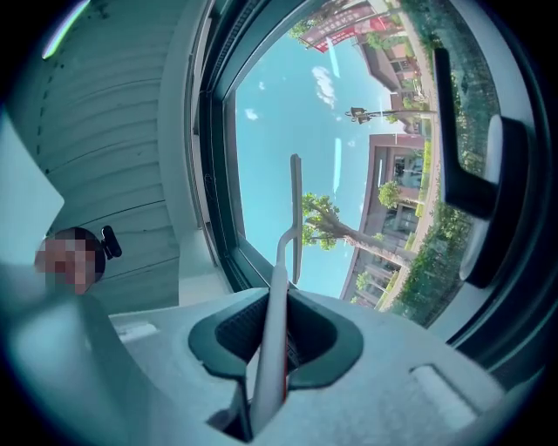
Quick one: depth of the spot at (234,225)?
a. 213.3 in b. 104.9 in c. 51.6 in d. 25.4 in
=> d
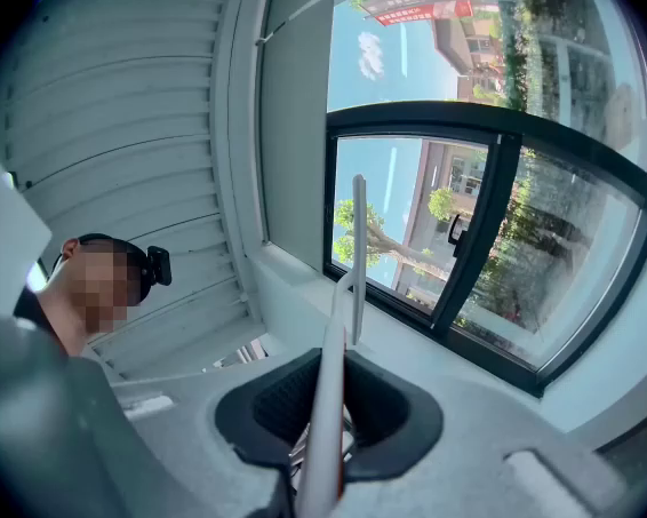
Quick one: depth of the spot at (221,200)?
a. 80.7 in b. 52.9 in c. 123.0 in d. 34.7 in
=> b
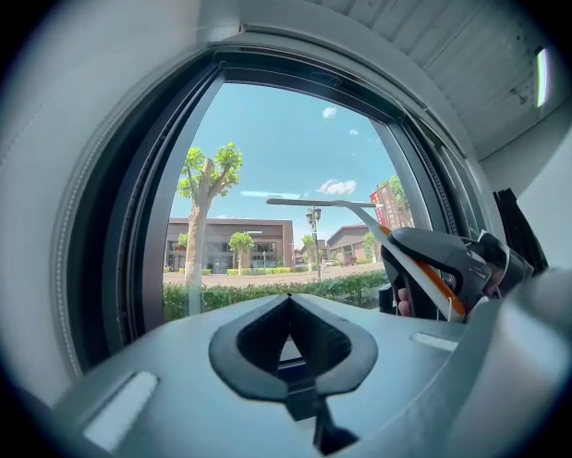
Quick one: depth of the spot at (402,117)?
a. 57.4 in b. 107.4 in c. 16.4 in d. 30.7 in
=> c
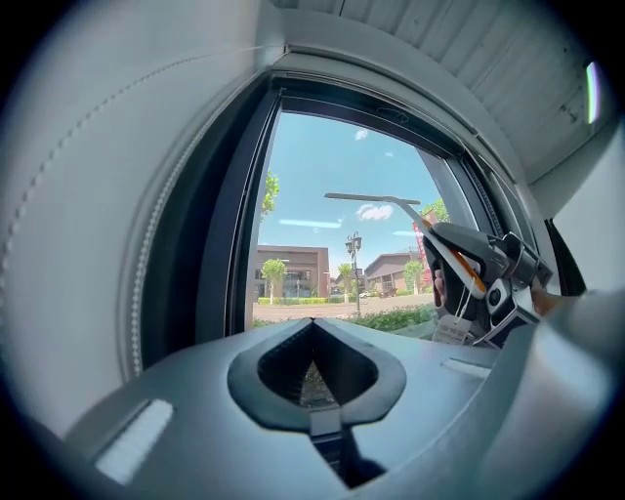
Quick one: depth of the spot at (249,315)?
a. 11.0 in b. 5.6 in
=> b
